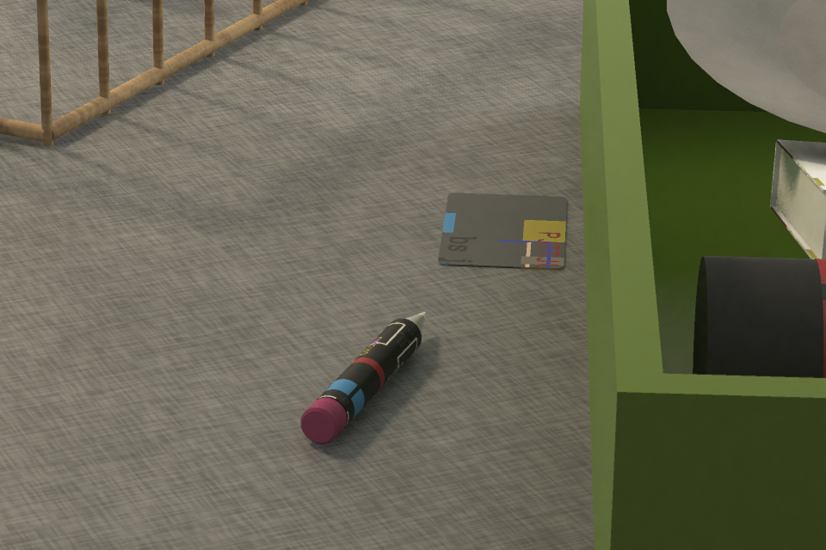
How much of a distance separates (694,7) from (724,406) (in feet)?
1.291

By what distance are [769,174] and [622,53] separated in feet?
0.766

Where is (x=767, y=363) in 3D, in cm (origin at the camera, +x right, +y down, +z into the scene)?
(12.3, 3.1, 96.6)

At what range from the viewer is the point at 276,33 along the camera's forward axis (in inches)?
58.75

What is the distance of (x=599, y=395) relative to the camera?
95.3cm

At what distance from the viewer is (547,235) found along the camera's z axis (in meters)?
1.226

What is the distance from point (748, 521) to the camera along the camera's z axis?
2.646 ft

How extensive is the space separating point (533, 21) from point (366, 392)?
19.97 inches

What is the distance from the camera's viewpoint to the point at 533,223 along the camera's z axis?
4.065 feet

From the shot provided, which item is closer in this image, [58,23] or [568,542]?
[568,542]

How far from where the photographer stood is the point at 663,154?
131.7 centimetres

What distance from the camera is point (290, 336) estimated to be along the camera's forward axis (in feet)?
3.683

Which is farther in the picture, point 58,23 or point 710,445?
point 58,23

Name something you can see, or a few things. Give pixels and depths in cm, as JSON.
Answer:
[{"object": "marker", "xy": [362, 379], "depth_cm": 105.4}]

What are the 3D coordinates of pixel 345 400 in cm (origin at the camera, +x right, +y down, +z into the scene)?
(-2.5, 4.7, 103.7)

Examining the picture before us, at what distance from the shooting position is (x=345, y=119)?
1366 mm

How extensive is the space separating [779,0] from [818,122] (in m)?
0.116

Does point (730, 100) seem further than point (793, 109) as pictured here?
Yes
